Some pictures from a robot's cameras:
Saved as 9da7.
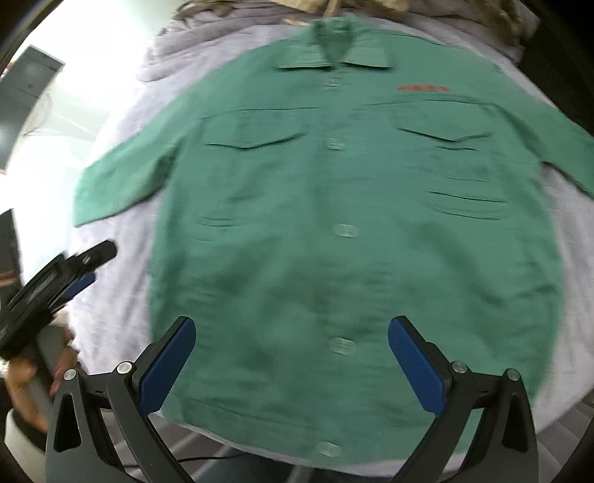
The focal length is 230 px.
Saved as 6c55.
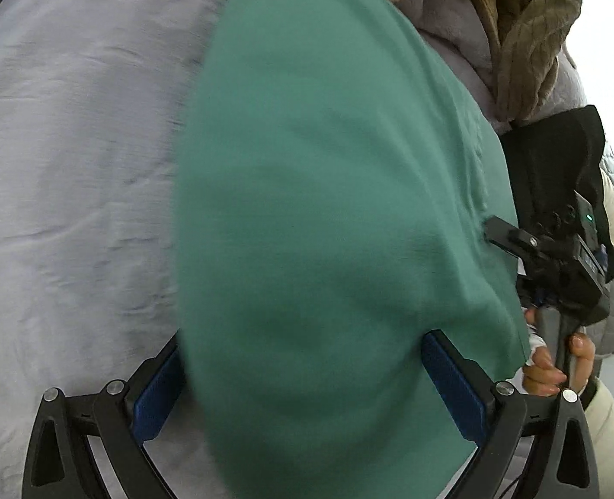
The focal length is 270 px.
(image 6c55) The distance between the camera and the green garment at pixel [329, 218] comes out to 3.5 inches.
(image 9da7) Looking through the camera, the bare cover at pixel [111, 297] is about 12.2 inches away.
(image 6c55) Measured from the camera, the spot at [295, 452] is 3.6 inches away.
